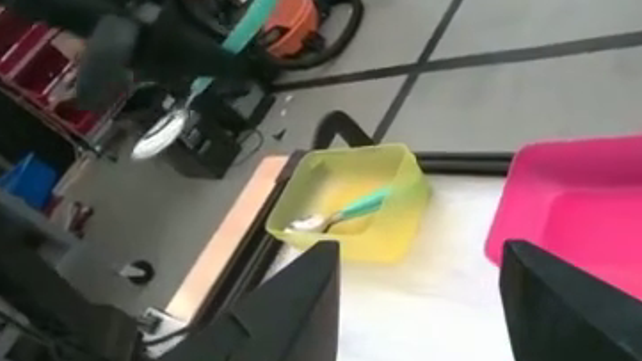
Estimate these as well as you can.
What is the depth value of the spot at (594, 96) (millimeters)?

roughly 1743 mm

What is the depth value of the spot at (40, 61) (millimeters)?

roughly 3905 mm

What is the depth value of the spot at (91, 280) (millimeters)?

roughly 3296 mm

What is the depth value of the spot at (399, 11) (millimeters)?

roughly 3007 mm

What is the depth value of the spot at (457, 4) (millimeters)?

roughly 2658 mm

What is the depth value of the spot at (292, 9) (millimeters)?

roughly 3278 mm

